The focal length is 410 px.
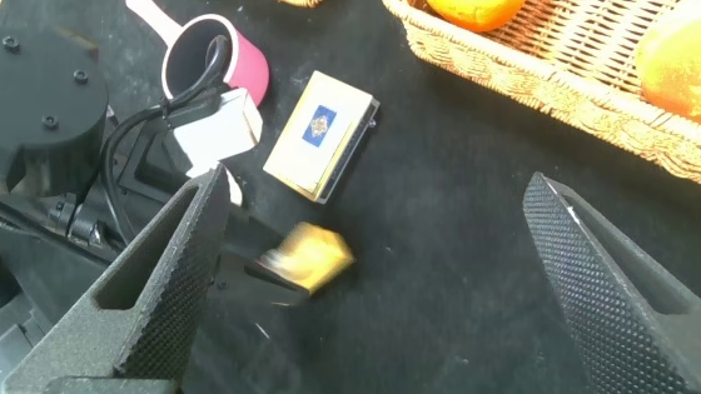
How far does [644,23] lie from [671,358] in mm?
286

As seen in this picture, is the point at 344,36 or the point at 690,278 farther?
the point at 344,36

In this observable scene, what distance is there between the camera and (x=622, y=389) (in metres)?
0.076

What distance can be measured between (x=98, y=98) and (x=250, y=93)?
0.192 metres

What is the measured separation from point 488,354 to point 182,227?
0.245 metres

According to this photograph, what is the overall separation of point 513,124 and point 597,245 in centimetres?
22.8

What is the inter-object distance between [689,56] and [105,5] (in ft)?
1.967

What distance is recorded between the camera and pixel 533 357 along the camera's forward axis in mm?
265

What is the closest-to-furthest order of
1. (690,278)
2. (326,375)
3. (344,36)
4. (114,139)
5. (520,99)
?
(114,139) → (690,278) → (520,99) → (326,375) → (344,36)

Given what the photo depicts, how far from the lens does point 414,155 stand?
323 mm

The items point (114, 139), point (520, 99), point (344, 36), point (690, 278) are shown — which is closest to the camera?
point (114, 139)

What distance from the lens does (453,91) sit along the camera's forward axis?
0.319 metres

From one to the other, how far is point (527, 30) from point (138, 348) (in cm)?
31.8

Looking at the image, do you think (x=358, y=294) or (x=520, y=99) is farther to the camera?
(x=358, y=294)

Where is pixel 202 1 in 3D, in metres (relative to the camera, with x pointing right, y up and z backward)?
(-0.163, 0.214, -0.446)

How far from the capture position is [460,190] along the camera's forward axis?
0.304m

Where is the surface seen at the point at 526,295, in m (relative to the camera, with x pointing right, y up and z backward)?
(0.119, -0.067, -0.273)

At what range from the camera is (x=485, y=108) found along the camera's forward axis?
0.307 metres

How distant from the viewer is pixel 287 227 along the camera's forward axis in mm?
360

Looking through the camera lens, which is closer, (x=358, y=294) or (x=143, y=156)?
(x=143, y=156)

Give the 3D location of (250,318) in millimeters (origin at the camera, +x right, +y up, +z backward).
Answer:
(-89, -108, -360)

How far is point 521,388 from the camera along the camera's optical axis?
0.868ft

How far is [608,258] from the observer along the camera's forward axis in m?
0.084
